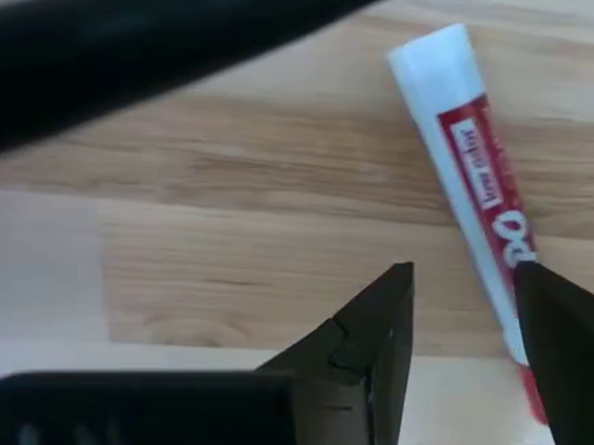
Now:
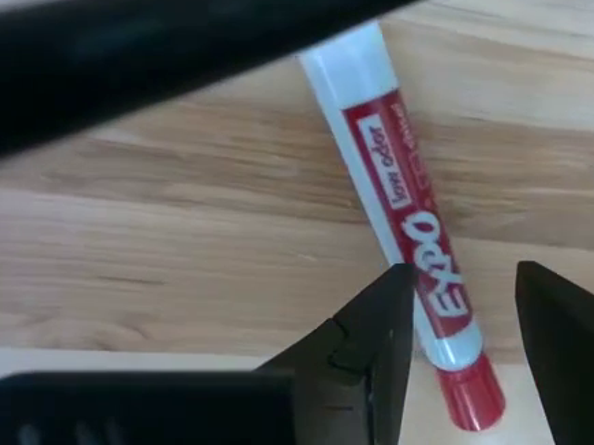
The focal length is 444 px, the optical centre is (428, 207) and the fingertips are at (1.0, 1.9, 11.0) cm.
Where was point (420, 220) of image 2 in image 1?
[509, 219]
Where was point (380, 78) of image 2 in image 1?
[469, 83]
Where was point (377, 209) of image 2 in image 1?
[467, 209]
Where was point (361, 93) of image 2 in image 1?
[452, 98]
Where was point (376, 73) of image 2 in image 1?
[466, 79]
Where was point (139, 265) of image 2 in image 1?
[243, 268]
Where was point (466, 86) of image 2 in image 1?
[545, 87]
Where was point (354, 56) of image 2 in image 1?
[444, 64]
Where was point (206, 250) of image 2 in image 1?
[304, 253]
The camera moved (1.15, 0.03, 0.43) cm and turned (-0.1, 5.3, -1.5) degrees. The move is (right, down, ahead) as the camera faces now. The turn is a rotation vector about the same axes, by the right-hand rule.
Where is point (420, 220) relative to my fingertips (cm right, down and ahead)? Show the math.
Same point in image 1: (509, 219)
Lens distortion: small
With the camera's turn undone = (509, 219) rotated by (0.1, -5.3, 1.5) degrees = (467, 220)
Shift in x = 467 - 420 = 47 px
Pixels from centre = 467 - 428 = 39 px
Depth = (focal length × move right - pixels from centre × move ahead) / shift = (444 × 1.15 - 39 × 0.43) / 47 = (510.6 - 16.77) / 47 = 493.83 / 47 = 10.5 cm
Right of the camera = (x - centre x) × depth / focal length = (420 - 428) × 10.5 / 444 = -0.2 cm
Down from the camera = (y - centre y) × depth / focal length = (220 - 207) × 10.5 / 444 = 0.3 cm
Offset = (right, down, depth) - fingertips = (-0.2, 0.3, 10.5) - (1.0, 1.9, 11.0) = (-1.2, -1.6, -0.5) cm
If I closed now, would that point be between the fingertips? maybe
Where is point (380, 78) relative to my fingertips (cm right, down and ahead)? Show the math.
Same point in image 1: (469, 83)
Lens distortion: small
With the camera's turn undone = (469, 83) rotated by (0.1, -5.3, 1.5) degrees = (431, 83)
Shift in x = 431 - 380 = 51 px
Pixels from centre = 431 - 428 = 3 px
Depth = (focal length × move right - pixels from centre × move ahead) / shift = (444 × 1.15 - 3 × 0.43) / 51 = (510.6 - 1.29) / 51 = 509.31 / 51 = 10.0 cm
Right of the camera = (x - centre x) × depth / focal length = (380 - 428) × 10.0 / 444 = -1.1 cm
Down from the camera = (y - centre y) × depth / focal length = (78 - 207) × 10.0 / 444 = -2.9 cm
Offset = (right, down, depth) - fingertips = (-1.1, -2.9, 10.0) - (1.0, 1.9, 11.0) = (-2.1, -4.8, -1.0) cm
If I closed now, would that point be between the fingertips? no
